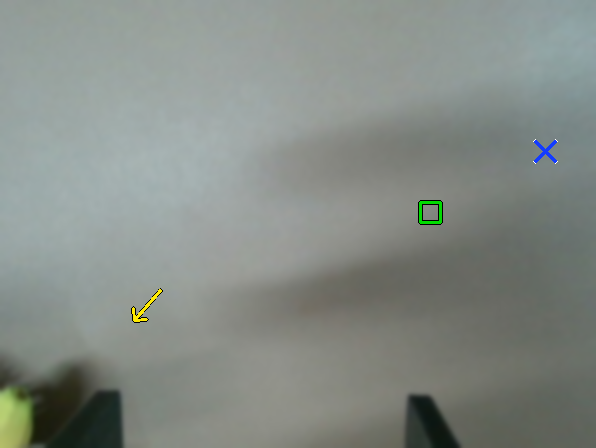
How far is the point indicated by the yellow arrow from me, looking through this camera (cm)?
Measured from the camera, the point indicated by the yellow arrow is 28.3 centimetres away.
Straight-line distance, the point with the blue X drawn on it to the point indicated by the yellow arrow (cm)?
In the real scene, the point with the blue X drawn on it and the point indicated by the yellow arrow are separated by 25.3 centimetres, point to point.
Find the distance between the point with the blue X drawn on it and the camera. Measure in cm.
The point with the blue X drawn on it has a depth from the camera of 26.6 centimetres.
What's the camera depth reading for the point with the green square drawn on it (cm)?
Measured from the camera, the point with the green square drawn on it is 27.2 centimetres away.
